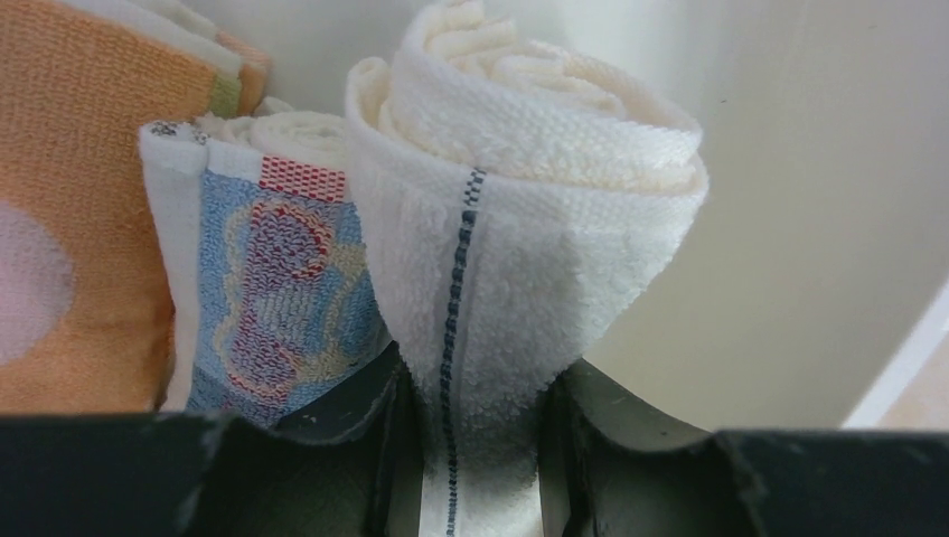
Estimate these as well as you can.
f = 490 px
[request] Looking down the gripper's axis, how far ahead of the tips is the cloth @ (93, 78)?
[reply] approx. 9 mm
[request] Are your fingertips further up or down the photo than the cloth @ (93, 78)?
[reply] down
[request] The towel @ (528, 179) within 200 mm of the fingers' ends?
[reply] yes
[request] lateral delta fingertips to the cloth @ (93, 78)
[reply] 78 mm left
